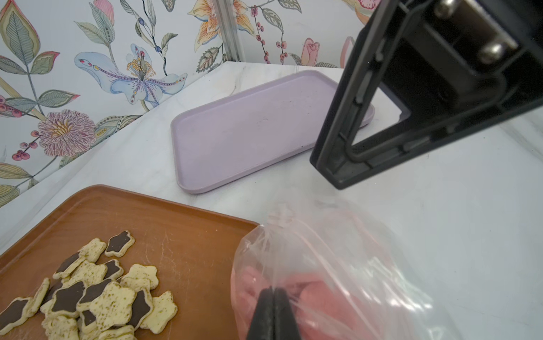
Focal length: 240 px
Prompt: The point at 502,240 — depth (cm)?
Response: 20.6

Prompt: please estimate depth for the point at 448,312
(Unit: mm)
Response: 176

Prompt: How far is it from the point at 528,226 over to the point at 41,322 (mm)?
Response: 450

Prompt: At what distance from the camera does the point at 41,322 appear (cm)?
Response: 22.1

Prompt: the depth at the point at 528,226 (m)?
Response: 0.210

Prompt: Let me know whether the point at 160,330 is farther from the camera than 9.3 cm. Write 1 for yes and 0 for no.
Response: 1

